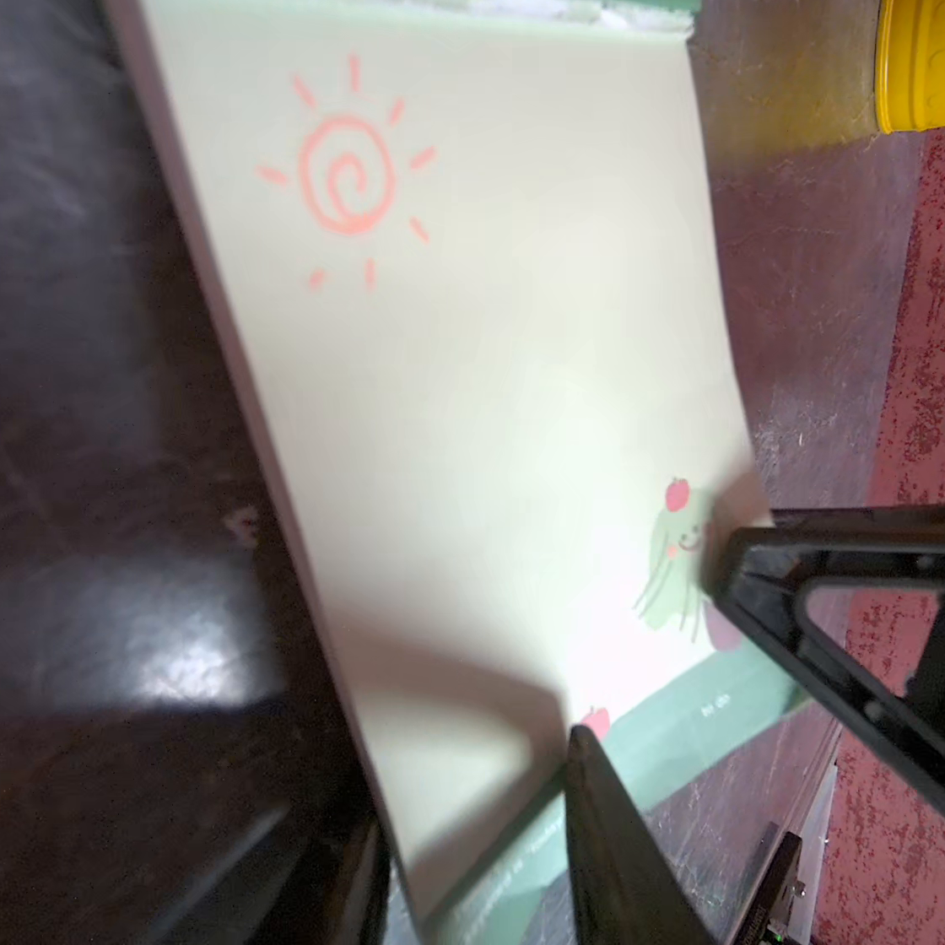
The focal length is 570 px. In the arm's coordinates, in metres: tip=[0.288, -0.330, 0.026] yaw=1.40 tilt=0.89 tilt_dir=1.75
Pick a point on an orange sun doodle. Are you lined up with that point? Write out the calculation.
Orange sun doodle: at (347, 176)
Where the gripper would land if lowered straight down: (479, 756)
Error right in the image ≈ -0.023 m
Error up in the image ≈ 0.081 m
Image right, in the arm's axes = (cos(yaw), sin(yaw)) = (cos(1.40), sin(1.40)) = (0.170, 0.985)
Image up, in the arm's axes = (-sin(yaw), cos(yaw)) = (-0.985, 0.170)
Move = error right · image right + error up · image up = -0.023 · (0.170, 0.985) + 0.081 · (-0.985, 0.170) = (-0.084, -0.009) m
Target = tip + move = (0.288, -0.330) + (-0.084, -0.009) = (0.204, -0.339) m
Distance to move = √((-0.084)² + (-0.009)²) = 0.084 m
Lined up (within 0.02 m)? 0.084 ≥ 0.02, so no
